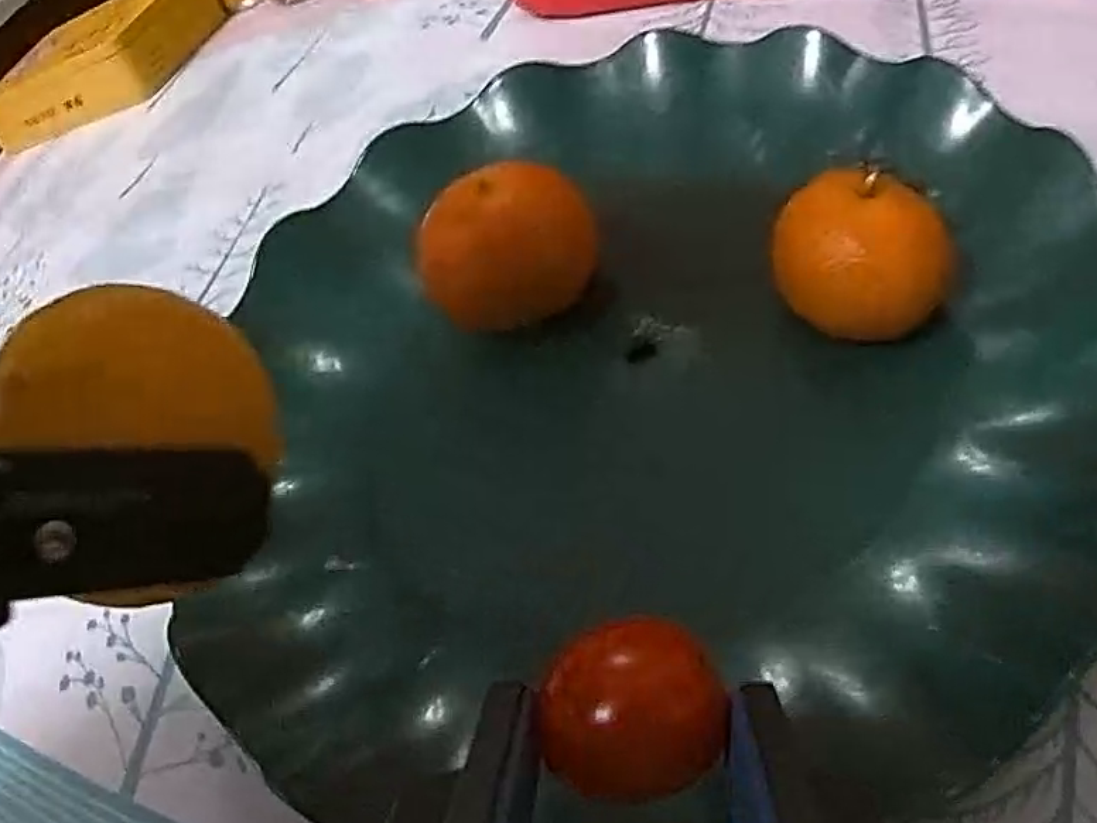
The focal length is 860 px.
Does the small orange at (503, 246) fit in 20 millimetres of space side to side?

No

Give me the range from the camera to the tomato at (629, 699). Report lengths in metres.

0.113 metres

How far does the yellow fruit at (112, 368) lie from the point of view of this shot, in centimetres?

10.6 centimetres

